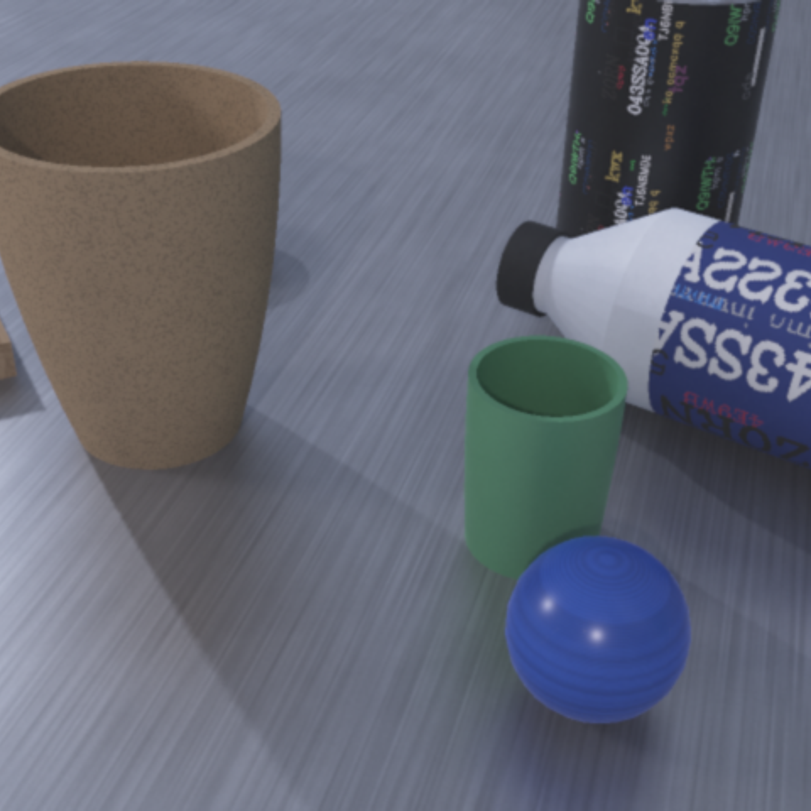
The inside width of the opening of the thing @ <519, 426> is 3.7 cm.
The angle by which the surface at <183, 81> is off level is 88°.
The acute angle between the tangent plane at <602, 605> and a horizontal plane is 34°.
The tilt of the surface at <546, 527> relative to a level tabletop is 87°.
